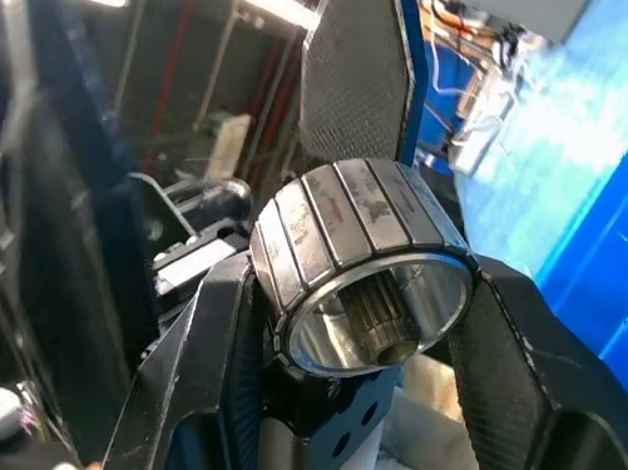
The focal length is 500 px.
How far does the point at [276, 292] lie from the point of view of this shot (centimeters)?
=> 7.6 centimeters
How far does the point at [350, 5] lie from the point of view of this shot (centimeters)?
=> 9.3 centimeters
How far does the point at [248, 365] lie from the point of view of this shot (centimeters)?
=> 7.3 centimeters
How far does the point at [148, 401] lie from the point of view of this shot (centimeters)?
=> 6.3 centimeters
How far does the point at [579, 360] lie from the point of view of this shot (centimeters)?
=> 6.6 centimeters
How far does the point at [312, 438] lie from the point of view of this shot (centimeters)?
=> 10.4 centimeters
